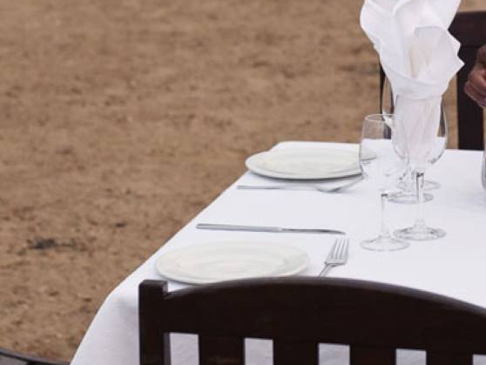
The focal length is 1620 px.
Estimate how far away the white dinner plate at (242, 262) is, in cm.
264.3
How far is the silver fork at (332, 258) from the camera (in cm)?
268.4
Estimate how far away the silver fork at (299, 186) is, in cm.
313.3
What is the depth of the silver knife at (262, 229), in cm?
288.1
